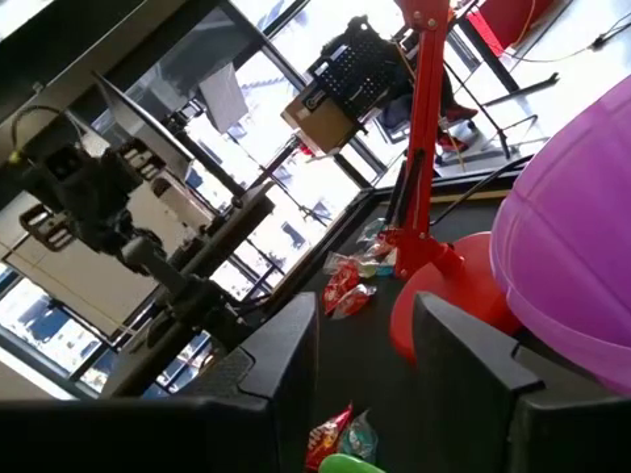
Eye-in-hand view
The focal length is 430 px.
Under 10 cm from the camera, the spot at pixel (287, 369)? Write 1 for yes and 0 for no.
1
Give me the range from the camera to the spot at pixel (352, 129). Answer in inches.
99.7 in.
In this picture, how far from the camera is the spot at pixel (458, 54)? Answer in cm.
354.3 cm.
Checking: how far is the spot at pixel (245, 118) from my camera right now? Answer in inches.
155.8 in.
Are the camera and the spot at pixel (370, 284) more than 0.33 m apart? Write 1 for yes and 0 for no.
1
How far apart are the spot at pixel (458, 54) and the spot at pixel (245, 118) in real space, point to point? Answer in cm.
194.7 cm.
